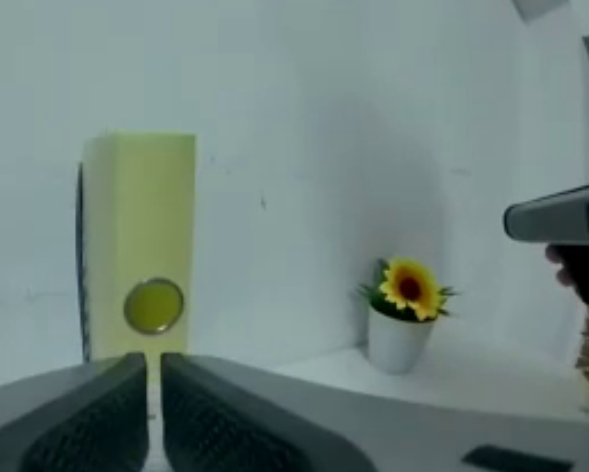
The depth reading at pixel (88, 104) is 321 millimeters.
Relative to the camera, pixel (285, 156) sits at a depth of 488 millimeters.
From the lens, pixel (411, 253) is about 686 millimeters away.
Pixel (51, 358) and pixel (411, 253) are 618 millimeters apart.
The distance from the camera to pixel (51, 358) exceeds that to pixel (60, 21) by 73 millimeters.
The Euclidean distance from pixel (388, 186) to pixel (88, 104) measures 489 millimeters.
